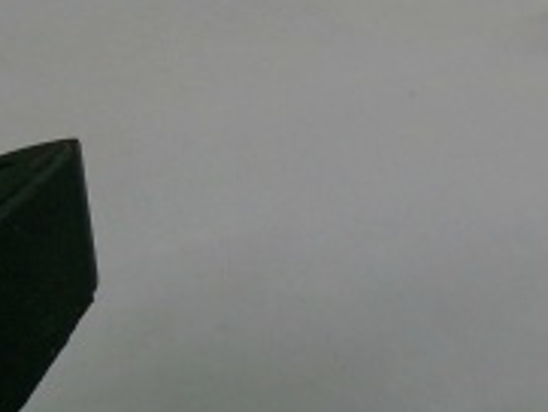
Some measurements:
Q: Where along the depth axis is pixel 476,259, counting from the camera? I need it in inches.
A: The camera is 7.1 in from pixel 476,259.
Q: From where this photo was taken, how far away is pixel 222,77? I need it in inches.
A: Close to 8.8 in.
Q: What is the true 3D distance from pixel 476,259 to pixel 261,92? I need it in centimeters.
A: 8.9 cm or so.
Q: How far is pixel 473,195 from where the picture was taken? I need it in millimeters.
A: That's 195 mm.
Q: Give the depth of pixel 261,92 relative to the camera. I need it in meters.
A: It's 0.219 m away.
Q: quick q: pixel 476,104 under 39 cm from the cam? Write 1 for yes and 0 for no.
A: 1
